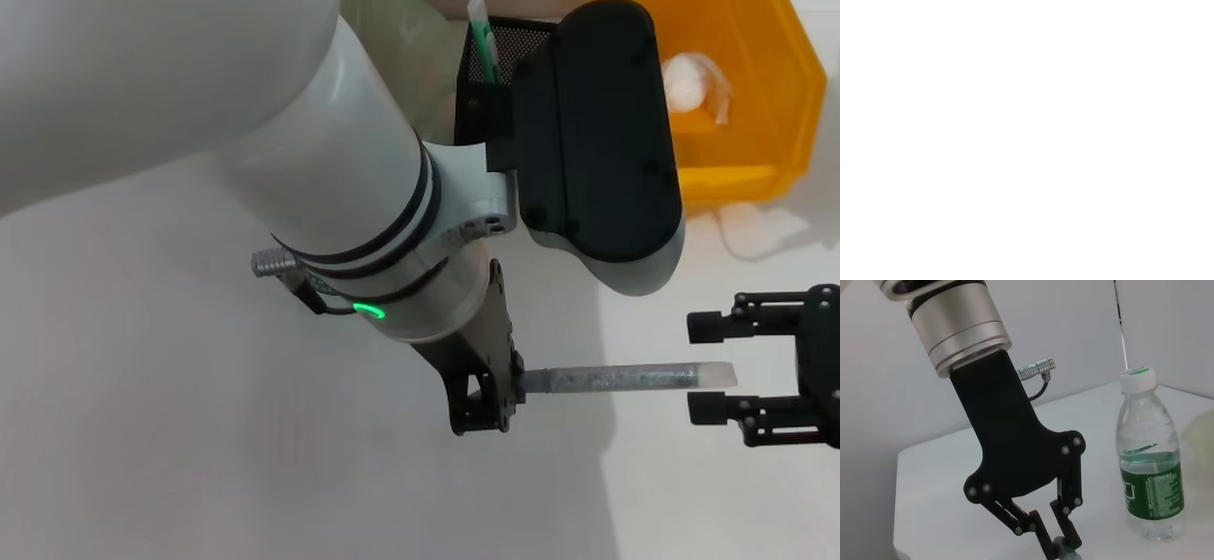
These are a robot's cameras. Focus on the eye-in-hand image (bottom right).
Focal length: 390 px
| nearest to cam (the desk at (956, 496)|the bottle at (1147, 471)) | The bottle |
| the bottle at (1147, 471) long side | 18 centimeters |
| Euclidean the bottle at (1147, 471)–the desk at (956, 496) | 33 centimeters |
